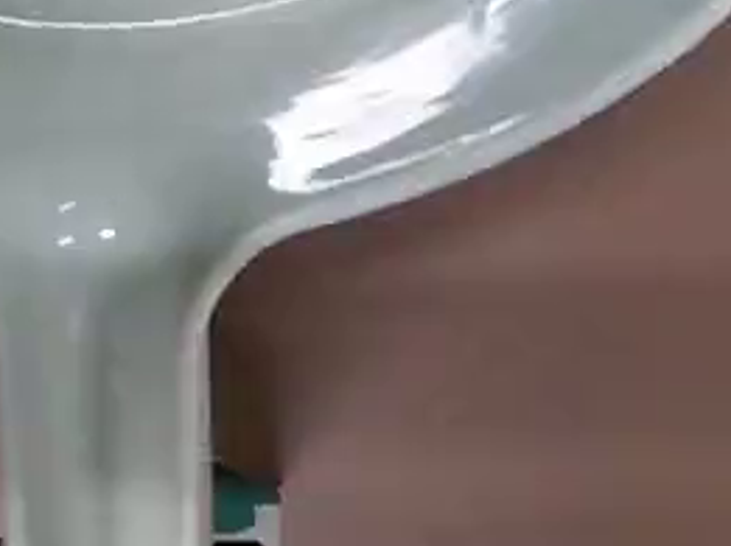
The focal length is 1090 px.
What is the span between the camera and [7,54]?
0.179 meters

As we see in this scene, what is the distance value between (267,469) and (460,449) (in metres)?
0.041

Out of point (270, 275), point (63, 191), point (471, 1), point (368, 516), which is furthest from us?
point (368, 516)

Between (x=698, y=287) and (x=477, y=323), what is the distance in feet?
0.144

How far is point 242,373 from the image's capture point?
0.223m

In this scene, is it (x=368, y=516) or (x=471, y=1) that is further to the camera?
(x=368, y=516)

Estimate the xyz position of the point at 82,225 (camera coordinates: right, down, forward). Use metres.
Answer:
(-0.041, -0.007, 0.153)

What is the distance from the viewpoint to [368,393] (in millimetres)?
230

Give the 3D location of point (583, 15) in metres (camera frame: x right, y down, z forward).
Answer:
(0.033, -0.040, 0.171)

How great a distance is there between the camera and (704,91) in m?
0.211

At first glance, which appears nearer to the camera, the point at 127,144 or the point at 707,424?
the point at 127,144

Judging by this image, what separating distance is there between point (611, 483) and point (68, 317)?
0.467ft

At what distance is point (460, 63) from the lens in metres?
0.175

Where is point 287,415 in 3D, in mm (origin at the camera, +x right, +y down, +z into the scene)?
(-17, 30, 229)

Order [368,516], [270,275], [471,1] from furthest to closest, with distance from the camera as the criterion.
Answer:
1. [368,516]
2. [270,275]
3. [471,1]

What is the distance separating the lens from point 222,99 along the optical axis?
176 mm

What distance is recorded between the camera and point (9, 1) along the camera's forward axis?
184mm

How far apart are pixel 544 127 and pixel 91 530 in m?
0.087

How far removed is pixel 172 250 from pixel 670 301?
0.118 metres

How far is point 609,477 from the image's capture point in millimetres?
248

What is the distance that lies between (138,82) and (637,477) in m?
0.140

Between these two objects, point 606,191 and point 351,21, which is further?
point 606,191

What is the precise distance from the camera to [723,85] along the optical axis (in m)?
0.211
